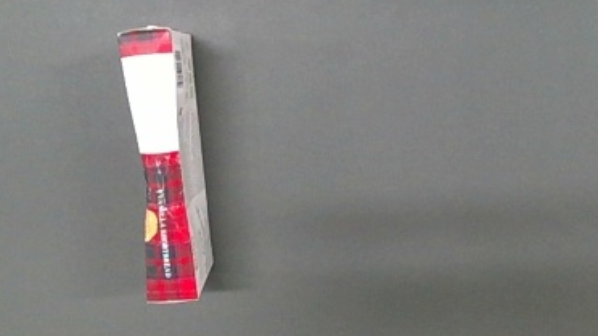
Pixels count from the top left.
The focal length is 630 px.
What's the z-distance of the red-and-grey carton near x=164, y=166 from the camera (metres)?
0.46 metres
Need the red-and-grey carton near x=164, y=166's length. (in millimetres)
215 millimetres
